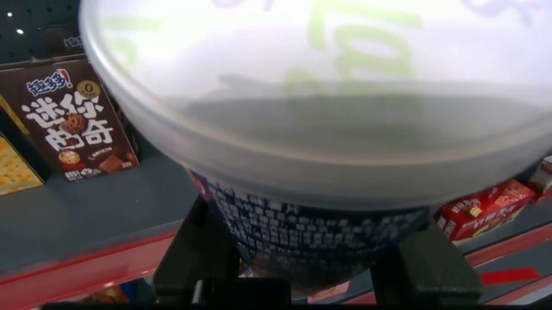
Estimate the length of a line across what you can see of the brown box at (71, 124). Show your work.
True size ≈ 14.4 cm
Opposite edges: (35, 61), (100, 174)
Apparent size = √((100 - 35)² + (174 - 61)²) = 130 px
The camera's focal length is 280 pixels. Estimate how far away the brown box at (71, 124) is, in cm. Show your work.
Distance = focal length × true size / apparent size = 280 × 14.4 / 130 = 31.0 cm
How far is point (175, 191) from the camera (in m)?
0.342
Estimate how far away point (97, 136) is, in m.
0.327
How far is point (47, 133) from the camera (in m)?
0.308
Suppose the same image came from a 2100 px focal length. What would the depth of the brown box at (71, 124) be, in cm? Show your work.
Distance = focal length × true size / apparent size = 2100 × 14.4 / 130 = 232.6 cm
